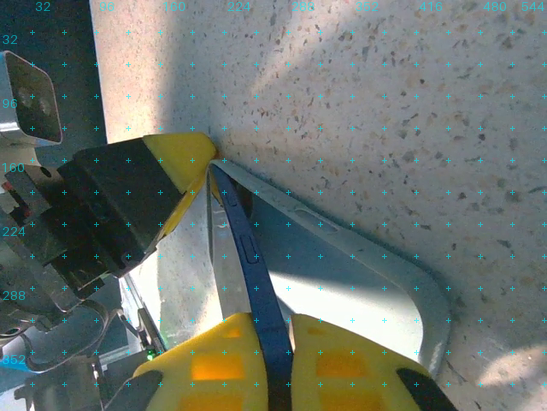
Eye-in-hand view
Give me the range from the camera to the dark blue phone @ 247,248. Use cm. 11.5 cm
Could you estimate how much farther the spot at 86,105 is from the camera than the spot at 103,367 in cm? 15.7 cm
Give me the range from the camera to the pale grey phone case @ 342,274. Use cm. 12.9 cm
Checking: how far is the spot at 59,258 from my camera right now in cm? 15.1 cm
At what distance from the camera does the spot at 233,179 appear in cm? 16.8 cm
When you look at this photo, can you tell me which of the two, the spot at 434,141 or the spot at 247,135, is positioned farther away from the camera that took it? the spot at 247,135
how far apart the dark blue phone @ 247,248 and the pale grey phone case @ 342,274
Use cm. 4.0 cm
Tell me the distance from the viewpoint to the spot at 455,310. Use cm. 9.4 cm
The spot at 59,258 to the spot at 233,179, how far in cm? 8.7 cm
